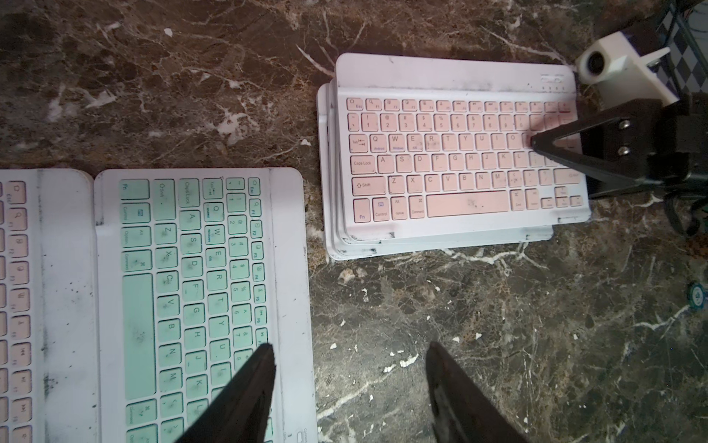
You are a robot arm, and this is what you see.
TCP lateral offset to the mint-green keypad @ (166, 254) (cm) = left: 14
the pink keyboard @ (443, 157) vertical offset from gripper line, tool frame (cm) = up: 3
the mint-green keypad @ (166, 254) approach-axis distance ahead of gripper (cm) = 9
the pink keyboard @ (443, 157) side relative to gripper (left/right) = right
